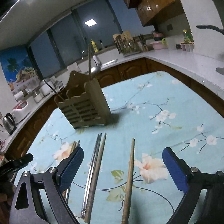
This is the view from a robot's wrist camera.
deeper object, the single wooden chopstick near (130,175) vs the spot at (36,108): The spot at (36,108)
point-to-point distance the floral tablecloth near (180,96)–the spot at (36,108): 1468 mm
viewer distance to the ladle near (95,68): 300 mm
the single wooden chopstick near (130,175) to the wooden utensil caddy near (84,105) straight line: 217 mm
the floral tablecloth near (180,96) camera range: 285 mm
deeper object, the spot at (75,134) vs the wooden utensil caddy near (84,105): The spot at (75,134)
